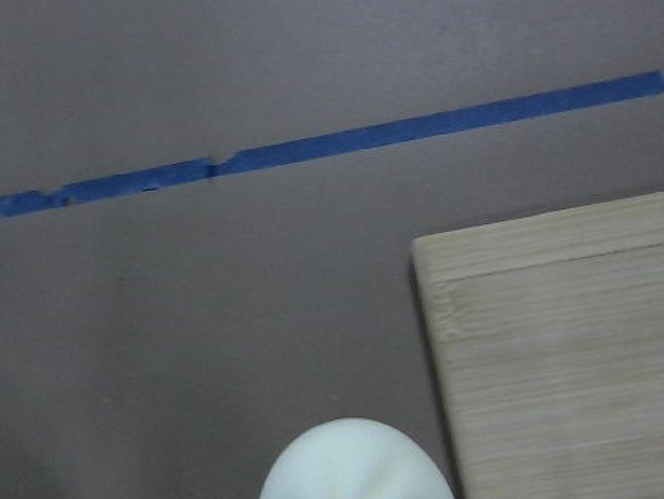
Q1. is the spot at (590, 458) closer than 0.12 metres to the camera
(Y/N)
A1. N

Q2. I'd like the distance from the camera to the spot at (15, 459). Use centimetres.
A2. 28.3 centimetres

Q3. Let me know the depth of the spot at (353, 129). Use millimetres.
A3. 296 millimetres

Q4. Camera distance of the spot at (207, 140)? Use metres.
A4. 0.299 metres

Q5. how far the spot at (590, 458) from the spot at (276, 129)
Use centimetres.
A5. 18.0 centimetres

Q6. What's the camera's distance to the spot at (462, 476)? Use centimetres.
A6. 26.1 centimetres

